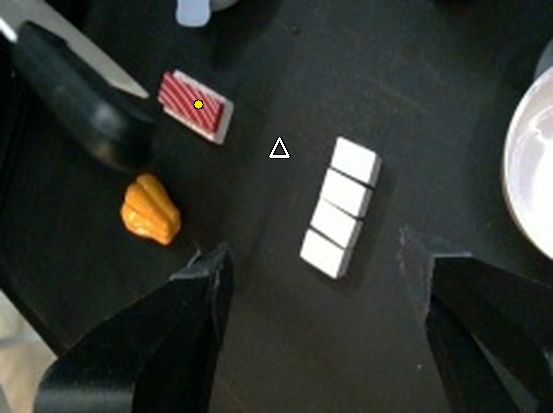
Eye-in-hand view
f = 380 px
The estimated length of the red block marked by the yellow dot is ninety-six millimetres.
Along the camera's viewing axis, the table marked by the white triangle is four hundred forty-four millimetres out.
